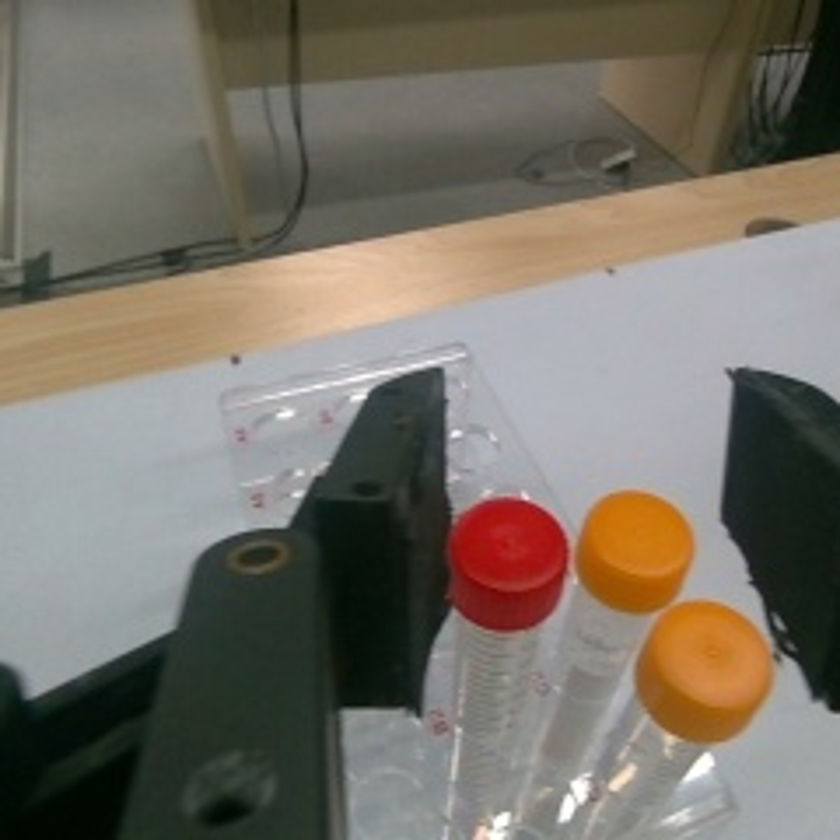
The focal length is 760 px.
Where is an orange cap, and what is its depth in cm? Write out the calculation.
Location: (705, 666)
Edge pixels: (673, 734), (734, 612)
Size in pixels = √((734 − 673)² + (734 − 612)²) = 136 px
Real size ≈ 2.2 cm
Depth = focal length × real size / size in pixels = 760 × 2.2 / 136 = 12.3 cm
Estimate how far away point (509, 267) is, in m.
0.447
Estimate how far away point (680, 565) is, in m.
0.135
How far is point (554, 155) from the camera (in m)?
2.022
